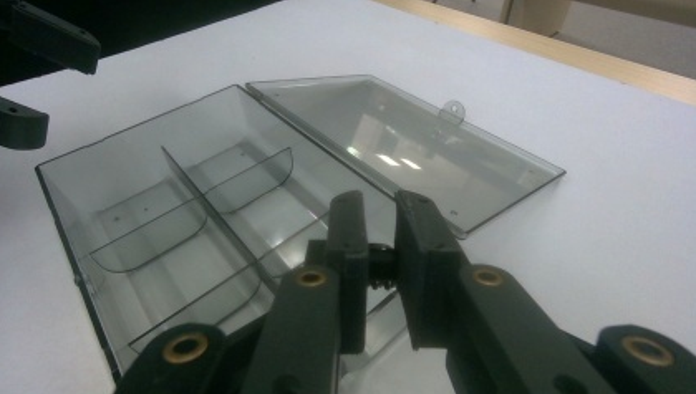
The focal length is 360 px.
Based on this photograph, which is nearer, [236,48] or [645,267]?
[645,267]

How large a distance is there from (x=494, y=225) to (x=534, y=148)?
0.084m

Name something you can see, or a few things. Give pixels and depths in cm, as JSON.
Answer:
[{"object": "lid", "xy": [411, 139], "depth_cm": 26.8}]

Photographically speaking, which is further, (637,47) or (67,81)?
(637,47)

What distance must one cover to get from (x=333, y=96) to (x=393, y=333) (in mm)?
206

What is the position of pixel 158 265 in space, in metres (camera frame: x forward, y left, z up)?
(0.196, 0.104, -0.038)

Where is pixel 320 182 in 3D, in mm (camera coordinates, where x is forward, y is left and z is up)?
(230, 17, 9)

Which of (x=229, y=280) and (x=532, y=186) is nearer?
(x=229, y=280)

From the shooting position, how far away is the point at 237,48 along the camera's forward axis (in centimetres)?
38.9

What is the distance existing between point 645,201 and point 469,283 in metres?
0.217

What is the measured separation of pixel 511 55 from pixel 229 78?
276 millimetres

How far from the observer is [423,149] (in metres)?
0.259

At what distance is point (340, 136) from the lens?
268 millimetres

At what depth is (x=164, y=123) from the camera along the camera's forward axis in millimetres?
223

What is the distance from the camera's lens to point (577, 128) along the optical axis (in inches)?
10.53

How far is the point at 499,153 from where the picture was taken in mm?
253

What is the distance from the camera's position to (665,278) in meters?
0.180

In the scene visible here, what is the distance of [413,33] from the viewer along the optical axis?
39.8 cm
